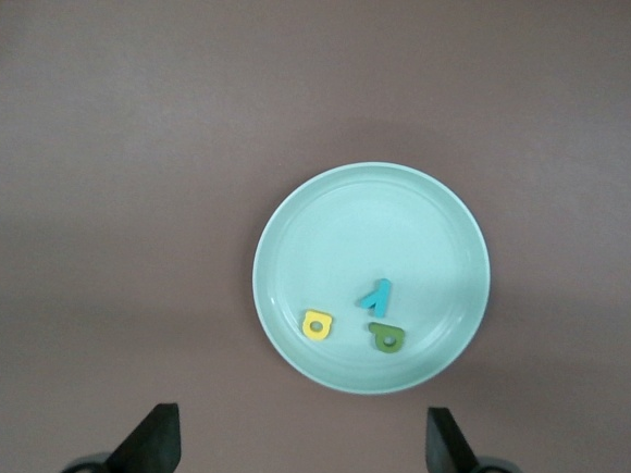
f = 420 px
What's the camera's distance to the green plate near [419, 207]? about 35.8 centimeters
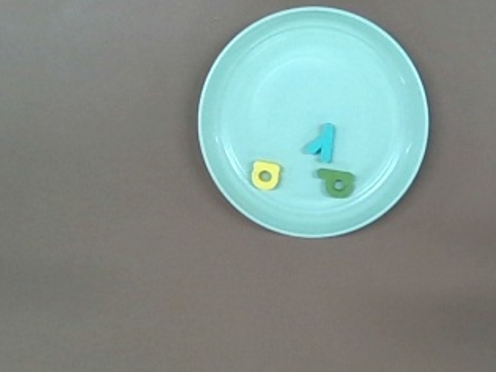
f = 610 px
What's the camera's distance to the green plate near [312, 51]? about 53.2 centimeters
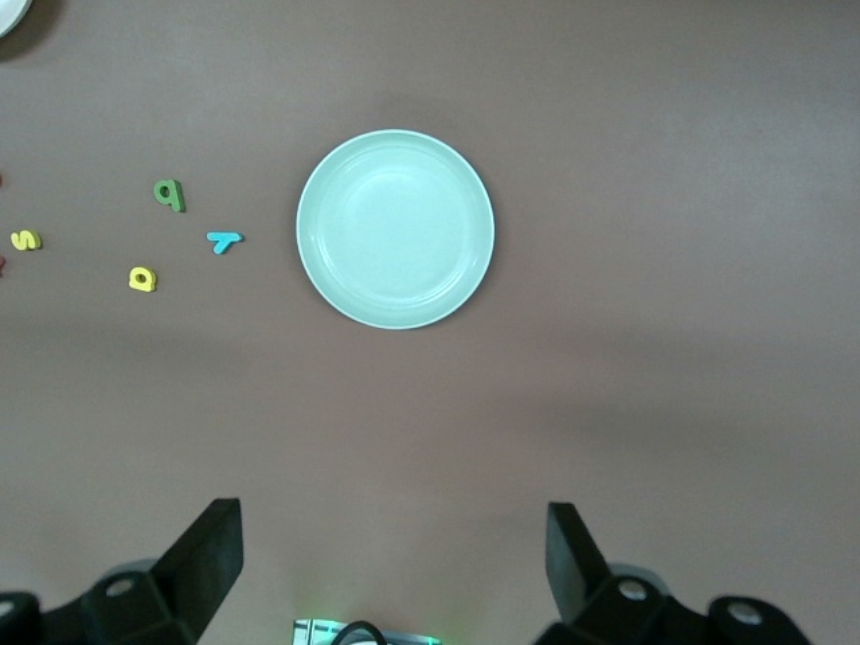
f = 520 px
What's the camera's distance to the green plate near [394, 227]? about 54.1 centimeters
